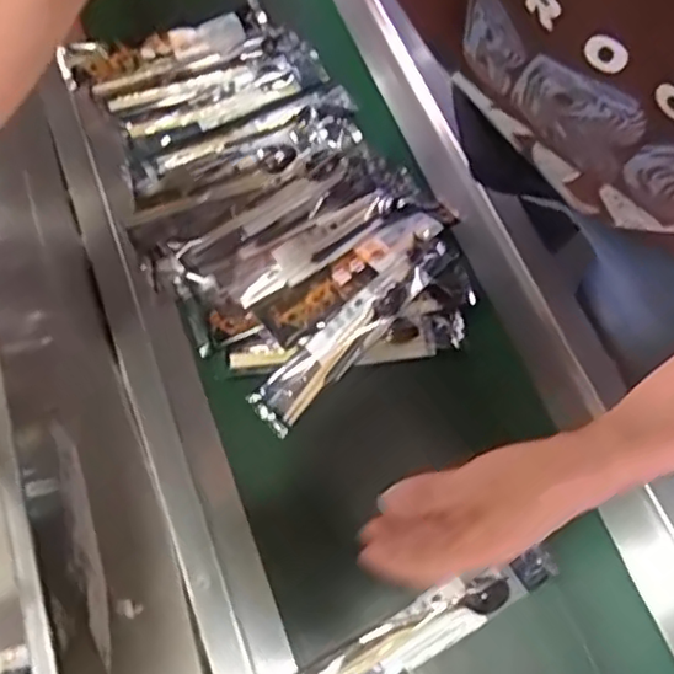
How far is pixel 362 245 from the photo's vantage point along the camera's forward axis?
2.523 feet

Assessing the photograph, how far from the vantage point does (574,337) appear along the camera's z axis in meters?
0.755

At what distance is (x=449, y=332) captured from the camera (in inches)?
29.29

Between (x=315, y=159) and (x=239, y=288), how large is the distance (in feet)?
0.570

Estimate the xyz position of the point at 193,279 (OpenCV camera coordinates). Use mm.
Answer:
(-146, -58, 764)

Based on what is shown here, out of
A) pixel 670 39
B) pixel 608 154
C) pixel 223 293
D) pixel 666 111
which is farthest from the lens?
pixel 223 293

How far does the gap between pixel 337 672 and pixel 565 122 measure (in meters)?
0.478

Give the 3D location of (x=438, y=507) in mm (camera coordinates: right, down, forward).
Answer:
(57, 95, 420)

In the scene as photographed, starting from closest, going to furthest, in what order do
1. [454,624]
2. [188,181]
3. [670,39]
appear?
[670,39] < [454,624] < [188,181]

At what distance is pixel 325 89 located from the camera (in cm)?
86.6

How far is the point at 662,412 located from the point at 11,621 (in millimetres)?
710

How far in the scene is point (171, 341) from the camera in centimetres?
77.2

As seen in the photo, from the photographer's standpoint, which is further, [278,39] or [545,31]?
[278,39]

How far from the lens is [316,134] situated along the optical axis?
0.824 meters

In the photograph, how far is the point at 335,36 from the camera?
2.864ft

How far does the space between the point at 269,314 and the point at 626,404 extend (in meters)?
0.395

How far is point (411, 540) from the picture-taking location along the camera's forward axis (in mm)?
449

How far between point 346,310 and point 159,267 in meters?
0.205

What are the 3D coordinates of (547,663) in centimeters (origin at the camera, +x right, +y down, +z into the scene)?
(17.9, 27.7, 63.4)

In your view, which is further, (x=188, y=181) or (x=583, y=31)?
(x=188, y=181)

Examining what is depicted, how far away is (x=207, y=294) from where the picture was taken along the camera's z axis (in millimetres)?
762

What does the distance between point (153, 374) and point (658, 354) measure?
0.490m

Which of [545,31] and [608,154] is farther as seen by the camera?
[608,154]
